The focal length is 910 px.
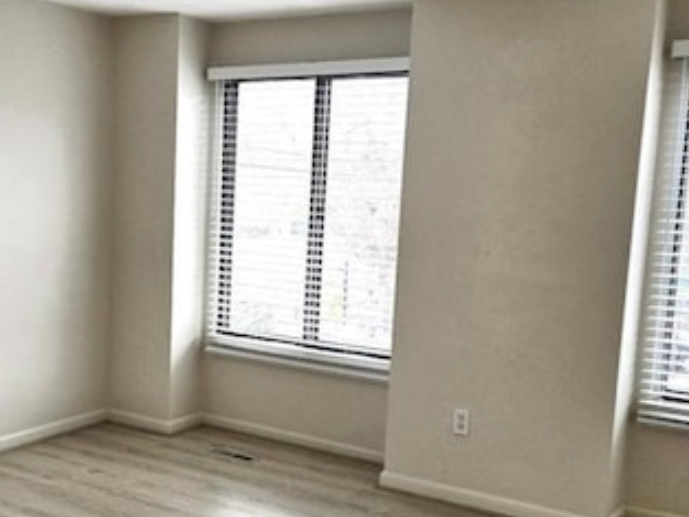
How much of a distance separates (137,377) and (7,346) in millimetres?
881

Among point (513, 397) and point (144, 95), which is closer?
point (513, 397)

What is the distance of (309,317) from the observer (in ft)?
16.8

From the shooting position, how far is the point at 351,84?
16.2 feet

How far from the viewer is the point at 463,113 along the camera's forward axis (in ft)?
14.0

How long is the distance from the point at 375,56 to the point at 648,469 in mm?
2408

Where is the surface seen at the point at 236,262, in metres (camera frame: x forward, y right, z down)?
(5.33, -0.64, 0.03)

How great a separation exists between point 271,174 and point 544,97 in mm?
1694

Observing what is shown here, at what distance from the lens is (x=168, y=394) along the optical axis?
518cm

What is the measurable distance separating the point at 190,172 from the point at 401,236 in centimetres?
142

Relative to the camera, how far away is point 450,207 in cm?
433

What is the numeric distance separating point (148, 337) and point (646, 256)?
270 centimetres

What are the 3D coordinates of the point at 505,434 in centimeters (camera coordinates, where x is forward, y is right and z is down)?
(422, 72, 81)

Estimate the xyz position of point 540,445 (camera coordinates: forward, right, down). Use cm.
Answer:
(415, 86, 84)

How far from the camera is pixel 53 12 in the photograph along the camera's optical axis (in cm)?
476

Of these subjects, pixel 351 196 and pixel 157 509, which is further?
pixel 351 196

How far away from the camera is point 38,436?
484 cm

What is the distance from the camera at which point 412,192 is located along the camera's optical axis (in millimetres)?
4413

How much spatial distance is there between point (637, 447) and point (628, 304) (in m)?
0.71

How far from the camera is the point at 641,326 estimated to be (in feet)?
13.9
